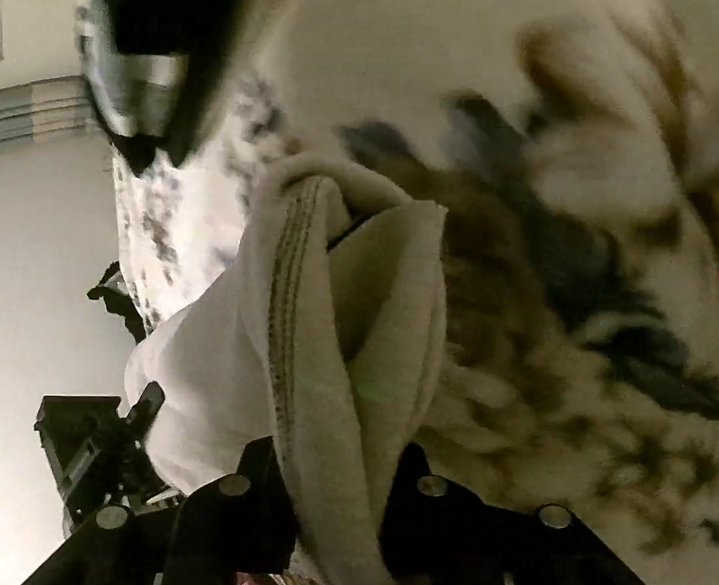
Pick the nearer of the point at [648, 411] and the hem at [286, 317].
The hem at [286, 317].
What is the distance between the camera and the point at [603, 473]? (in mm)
143 millimetres.
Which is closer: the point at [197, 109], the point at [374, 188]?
The point at [374, 188].
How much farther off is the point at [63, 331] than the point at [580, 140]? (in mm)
1450 millimetres.
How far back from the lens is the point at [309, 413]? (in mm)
80 millimetres.
